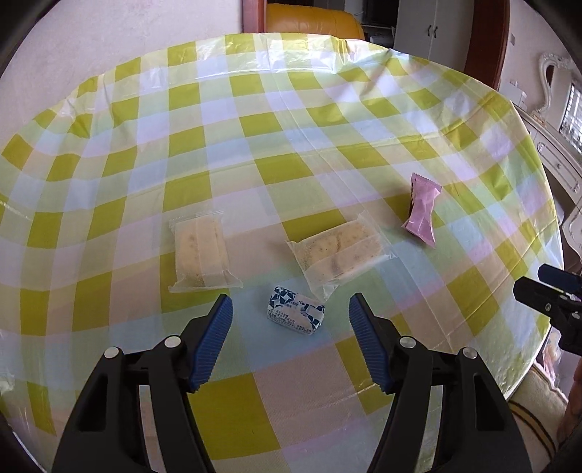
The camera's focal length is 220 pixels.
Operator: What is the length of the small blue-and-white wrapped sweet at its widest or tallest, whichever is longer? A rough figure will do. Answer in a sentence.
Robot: I make the small blue-and-white wrapped sweet about 36 millimeters.
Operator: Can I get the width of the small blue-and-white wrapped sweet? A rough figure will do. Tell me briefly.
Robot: Looks like 23 millimeters.
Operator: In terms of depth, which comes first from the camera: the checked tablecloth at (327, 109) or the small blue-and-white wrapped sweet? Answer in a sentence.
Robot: That would be the small blue-and-white wrapped sweet.
